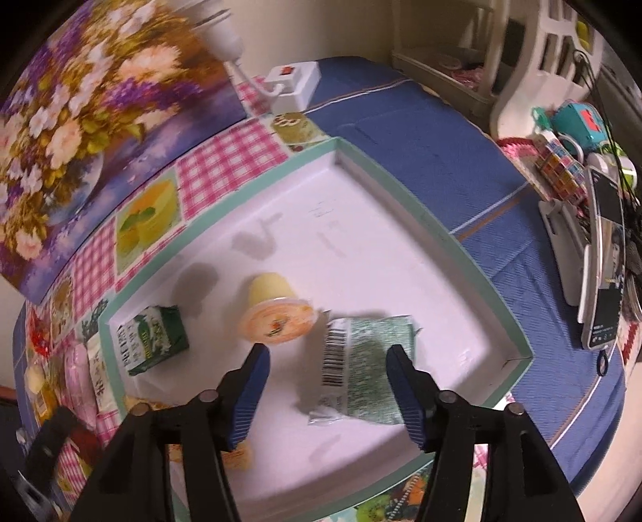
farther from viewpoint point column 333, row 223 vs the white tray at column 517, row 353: Point column 333, row 223
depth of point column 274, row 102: 24.1 cm
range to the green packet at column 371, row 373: 12.5 cm
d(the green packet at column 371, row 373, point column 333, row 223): 11.6 cm
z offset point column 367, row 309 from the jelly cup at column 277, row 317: 2.5 cm
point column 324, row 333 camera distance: 16.4 cm
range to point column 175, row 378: 16.5 cm
